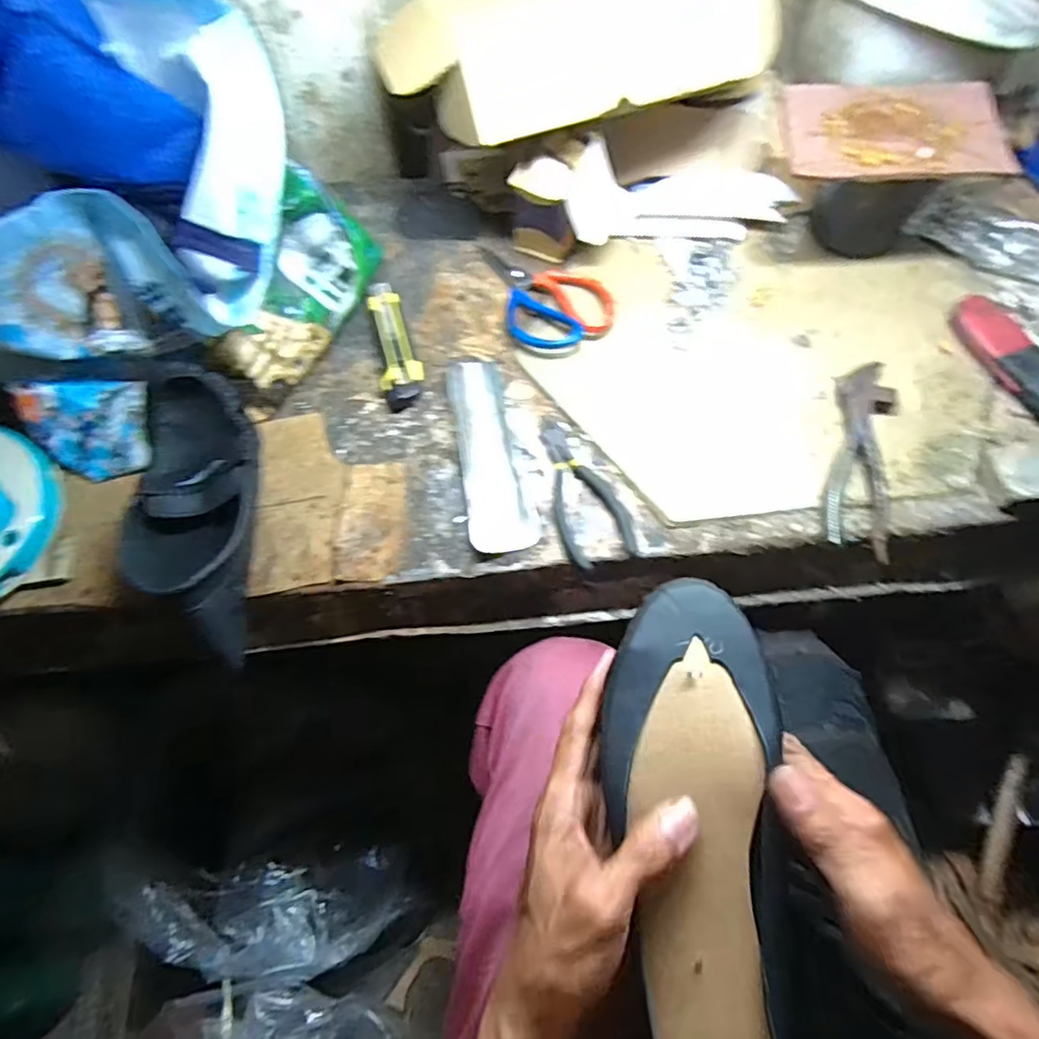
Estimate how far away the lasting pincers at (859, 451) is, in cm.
51.2
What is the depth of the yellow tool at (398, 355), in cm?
61.3
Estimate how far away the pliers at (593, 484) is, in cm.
52.1
